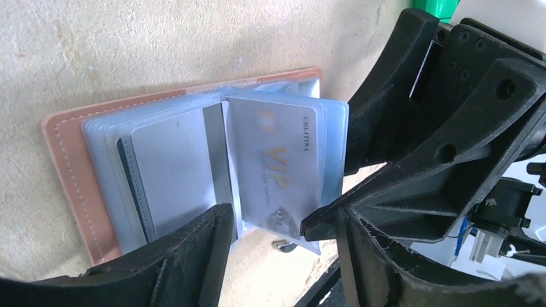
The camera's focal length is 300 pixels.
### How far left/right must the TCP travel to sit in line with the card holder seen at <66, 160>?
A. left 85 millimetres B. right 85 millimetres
A

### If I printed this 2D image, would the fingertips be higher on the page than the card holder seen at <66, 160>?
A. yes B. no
B

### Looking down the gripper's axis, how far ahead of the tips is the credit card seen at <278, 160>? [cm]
2.3 centimetres

